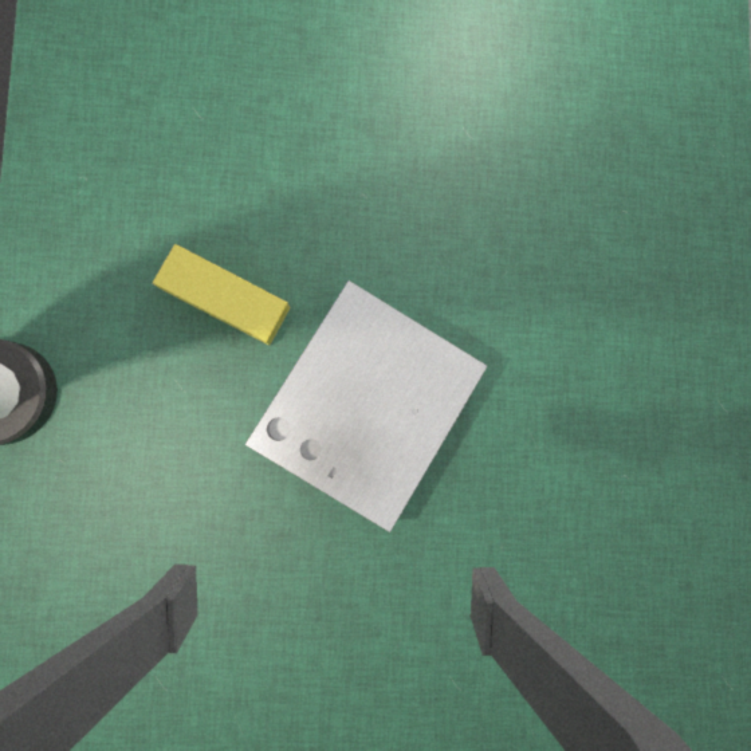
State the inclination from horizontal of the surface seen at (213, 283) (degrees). 0
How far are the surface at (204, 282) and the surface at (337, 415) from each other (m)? 0.162
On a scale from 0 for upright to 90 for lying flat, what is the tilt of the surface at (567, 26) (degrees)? 90
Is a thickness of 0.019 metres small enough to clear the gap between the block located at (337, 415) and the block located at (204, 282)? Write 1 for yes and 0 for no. 1
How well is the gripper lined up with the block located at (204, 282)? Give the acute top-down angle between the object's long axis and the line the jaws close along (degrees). 27
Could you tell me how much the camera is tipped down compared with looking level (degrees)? 84
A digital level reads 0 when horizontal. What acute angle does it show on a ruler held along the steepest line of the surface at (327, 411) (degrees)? 0
